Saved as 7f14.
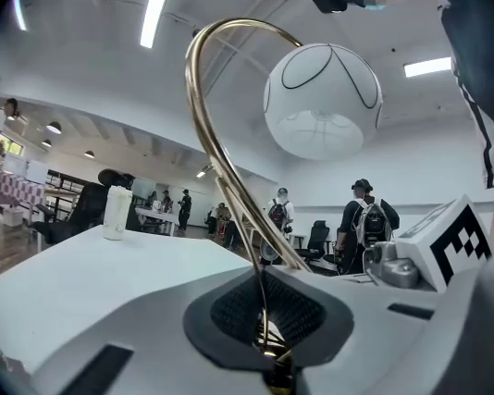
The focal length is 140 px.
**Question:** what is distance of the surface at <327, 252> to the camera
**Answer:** Roughly 2.53 m

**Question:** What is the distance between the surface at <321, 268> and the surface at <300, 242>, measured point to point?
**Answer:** Roughly 0.75 m

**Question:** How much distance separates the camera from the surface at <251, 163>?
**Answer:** Roughly 3.51 m

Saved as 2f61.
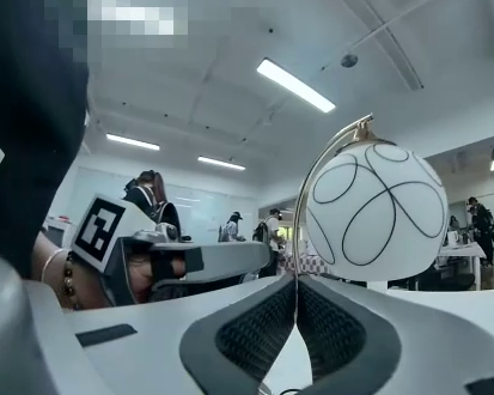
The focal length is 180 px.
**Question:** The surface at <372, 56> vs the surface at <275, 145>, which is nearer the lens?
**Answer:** The surface at <372, 56>

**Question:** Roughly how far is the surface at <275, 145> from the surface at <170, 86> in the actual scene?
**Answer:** Roughly 2.97 m

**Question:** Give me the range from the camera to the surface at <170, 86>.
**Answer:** Roughly 3.17 m

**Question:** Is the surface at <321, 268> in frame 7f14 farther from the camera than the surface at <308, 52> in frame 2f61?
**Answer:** Yes

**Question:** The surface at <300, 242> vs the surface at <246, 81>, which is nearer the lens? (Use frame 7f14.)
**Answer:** The surface at <246, 81>

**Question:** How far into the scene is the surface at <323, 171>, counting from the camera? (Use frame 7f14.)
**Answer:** Roughly 3.03 m

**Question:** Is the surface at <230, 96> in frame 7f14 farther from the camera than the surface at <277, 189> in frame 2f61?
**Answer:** No

